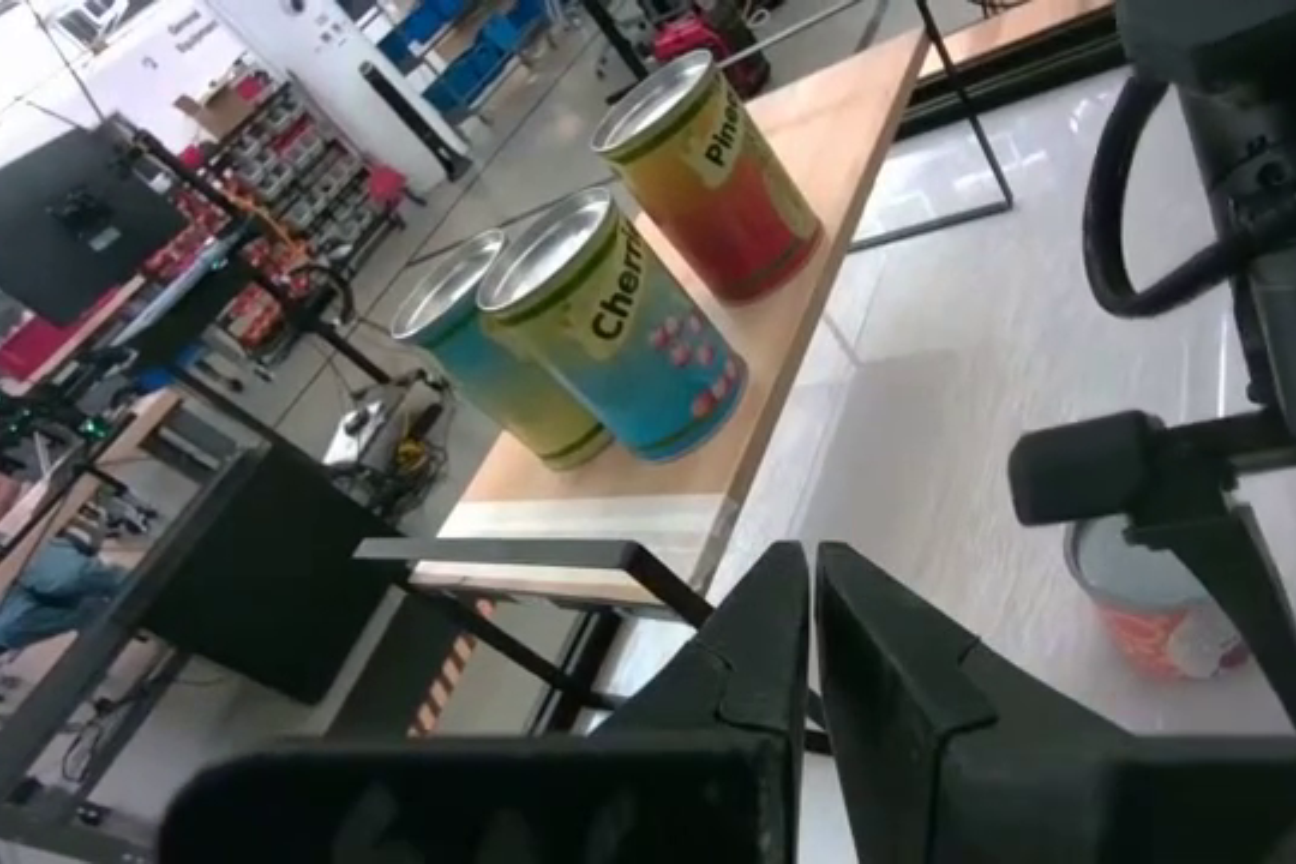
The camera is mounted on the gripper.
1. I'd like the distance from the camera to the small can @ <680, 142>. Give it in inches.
12.8 in.
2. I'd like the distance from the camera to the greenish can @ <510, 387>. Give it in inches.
13.7 in.
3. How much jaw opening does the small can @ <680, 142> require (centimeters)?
6.1 cm.
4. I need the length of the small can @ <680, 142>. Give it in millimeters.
111 mm.
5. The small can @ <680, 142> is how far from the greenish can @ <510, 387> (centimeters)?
13.0 cm.
